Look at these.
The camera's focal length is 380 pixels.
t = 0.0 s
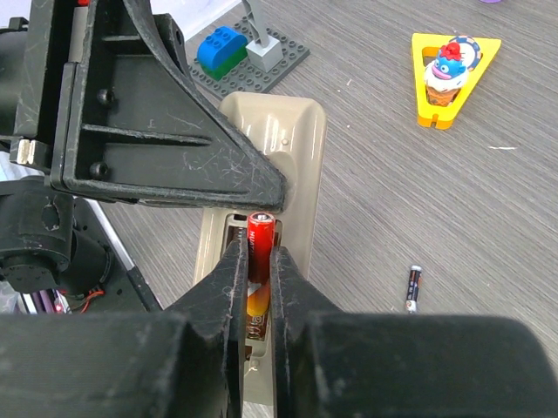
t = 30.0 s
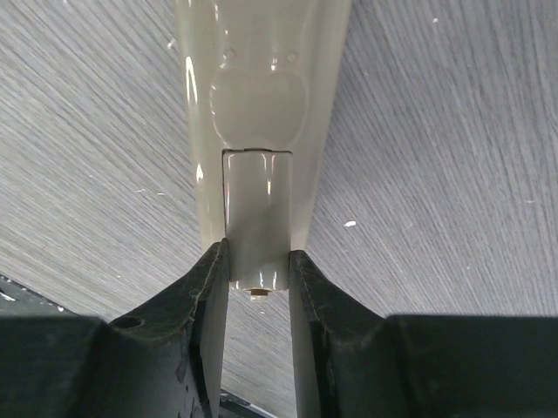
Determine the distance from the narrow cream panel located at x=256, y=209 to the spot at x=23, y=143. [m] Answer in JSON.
{"value_m": 0.101}
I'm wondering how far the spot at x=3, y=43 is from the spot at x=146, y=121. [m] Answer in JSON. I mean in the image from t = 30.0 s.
{"value_m": 0.051}
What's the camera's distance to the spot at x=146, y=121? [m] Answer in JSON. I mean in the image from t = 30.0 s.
{"value_m": 0.144}
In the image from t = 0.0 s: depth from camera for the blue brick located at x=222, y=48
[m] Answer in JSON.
{"value_m": 0.472}
